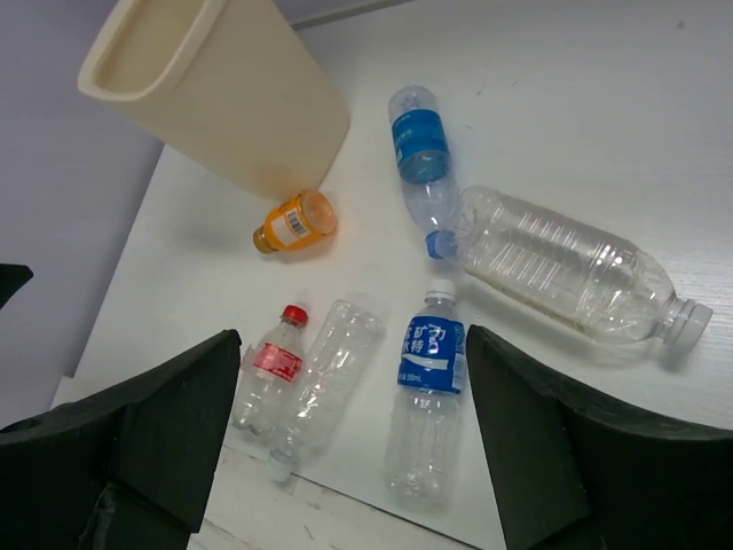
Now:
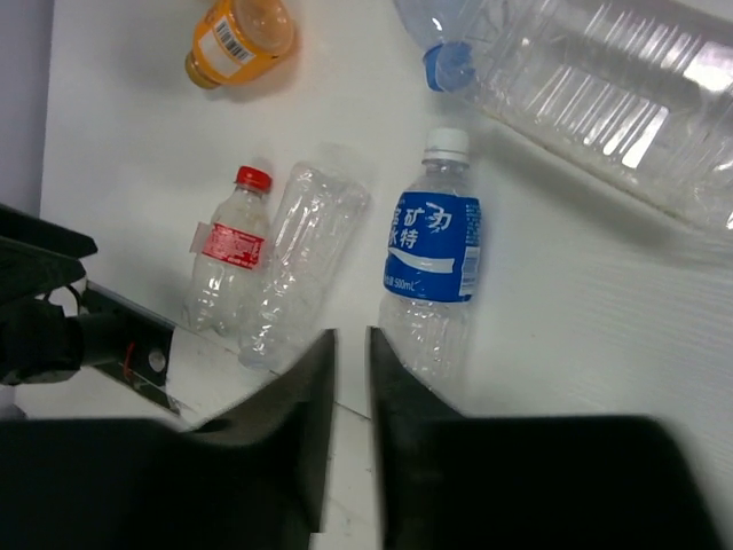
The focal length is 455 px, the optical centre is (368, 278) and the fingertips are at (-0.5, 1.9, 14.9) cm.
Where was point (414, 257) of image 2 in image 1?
[420, 358]
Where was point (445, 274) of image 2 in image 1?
[442, 370]
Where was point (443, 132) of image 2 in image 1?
[439, 281]
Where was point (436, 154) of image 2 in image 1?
[434, 294]
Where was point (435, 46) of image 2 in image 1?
[433, 232]
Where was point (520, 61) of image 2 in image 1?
[484, 241]
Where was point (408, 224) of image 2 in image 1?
[416, 336]
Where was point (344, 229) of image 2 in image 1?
[365, 349]
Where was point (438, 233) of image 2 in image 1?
[437, 342]
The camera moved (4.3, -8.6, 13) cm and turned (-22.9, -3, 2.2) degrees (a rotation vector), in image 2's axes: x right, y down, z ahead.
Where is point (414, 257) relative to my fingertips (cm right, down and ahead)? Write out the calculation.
Same point in image 1: (420, 358)
Lens distortion: small
Without the rotation = (420, 358) rotated by (22.9, 3, -2.2) degrees = (445, 171)
Disparity in y = 171 - 257 = -86 px
Pixels from centre = 171 - 278 = -107 px
Depth = (focal length * move down - pixels from centre * move ahead) / disparity = (455 * (-8.6) - (-107) * 13) / (-86) = (-3913 - (-1391)) / (-86) = -2522 / (-86) = 29.3 cm
Right of the camera = (x - centre x) * depth / focal length = (414 - 368) * 29.3 / 455 = 3.0 cm
Down from the camera = (y - centre y) * depth / focal length = (257 - 278) * 29.3 / 455 = -1.4 cm
Offset = (right, down, depth) - fingertips = (3.0, -1.4, 29.3) - (-0.5, 1.9, 14.9) = (3.5, -3.3, 14.4) cm
Between the fingers? no
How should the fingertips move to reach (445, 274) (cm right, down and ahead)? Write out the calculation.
Same point in image 1: (442, 370)
Lens distortion: small
Without the rotation = (442, 370) rotated by (22.9, 3, -2.2) degrees = (467, 182)
Disparity in y = 182 - 274 = -92 px
Pixels from centre = 182 - 278 = -96 px
Depth = (focal length * move down - pixels from centre * move ahead) / disparity = (455 * (-8.6) - (-96) * 13) / (-92) = (-3913 - (-1248)) / (-92) = -2665 / (-92) = 29.0 cm
Right of the camera = (x - centre x) * depth / focal length = (445 - 368) * 29.0 / 455 = 4.9 cm
Down from the camera = (y - centre y) * depth / focal length = (274 - 278) * 29.0 / 455 = -0.3 cm
Offset = (right, down, depth) - fingertips = (4.9, -0.3, 29.0) - (-0.5, 1.9, 14.9) = (5.4, -2.2, 14.1) cm
Between the fingers? no
